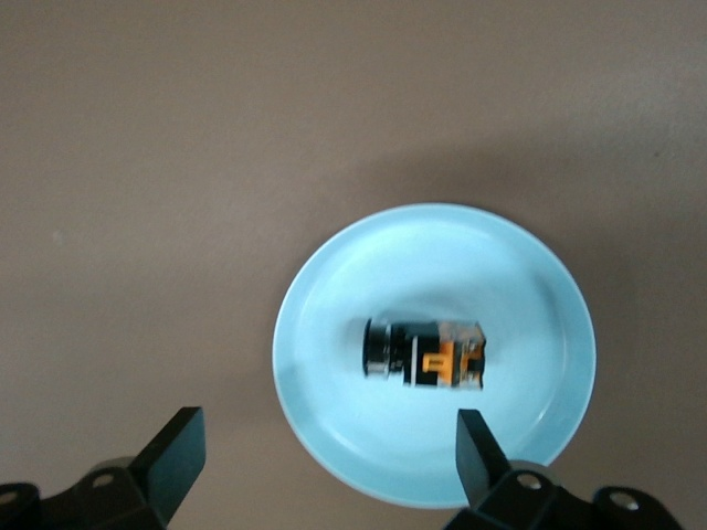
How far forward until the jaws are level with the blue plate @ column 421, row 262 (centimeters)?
Around 9.3 cm

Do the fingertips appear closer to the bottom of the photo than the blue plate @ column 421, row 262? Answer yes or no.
Yes

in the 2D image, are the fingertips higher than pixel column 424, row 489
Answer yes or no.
Yes

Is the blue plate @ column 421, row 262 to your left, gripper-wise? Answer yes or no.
No

